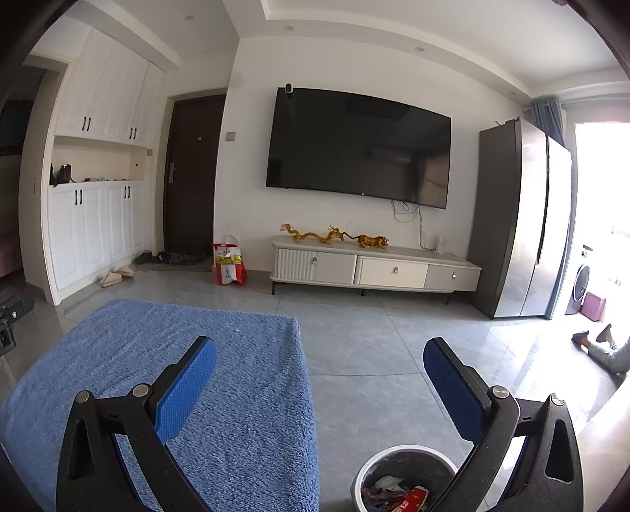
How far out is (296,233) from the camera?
1890 mm

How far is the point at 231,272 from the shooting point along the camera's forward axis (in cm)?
187.7

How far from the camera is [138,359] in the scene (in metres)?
0.351

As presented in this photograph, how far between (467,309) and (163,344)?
2198mm

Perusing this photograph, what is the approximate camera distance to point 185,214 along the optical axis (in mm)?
2530

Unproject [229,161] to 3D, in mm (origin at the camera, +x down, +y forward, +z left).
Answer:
(-912, 1823, 775)

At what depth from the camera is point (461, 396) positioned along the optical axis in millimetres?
71

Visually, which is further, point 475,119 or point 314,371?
point 475,119

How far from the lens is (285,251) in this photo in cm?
176.1

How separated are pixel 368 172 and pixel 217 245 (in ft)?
4.424

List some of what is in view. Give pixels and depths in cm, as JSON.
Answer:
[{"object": "grey tiled floor", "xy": [373, 342], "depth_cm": 132.9}, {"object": "grey refrigerator", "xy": [519, 220], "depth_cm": 137.5}]

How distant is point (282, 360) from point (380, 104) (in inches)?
79.61

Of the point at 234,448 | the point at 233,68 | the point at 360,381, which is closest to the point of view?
the point at 234,448

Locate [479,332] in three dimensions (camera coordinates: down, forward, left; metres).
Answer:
(0.469, 1.465, -1.173)

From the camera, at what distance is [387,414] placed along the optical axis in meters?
0.809

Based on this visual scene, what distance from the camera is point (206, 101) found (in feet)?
6.974

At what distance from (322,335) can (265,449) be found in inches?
44.51

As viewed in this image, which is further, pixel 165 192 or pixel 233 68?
pixel 165 192
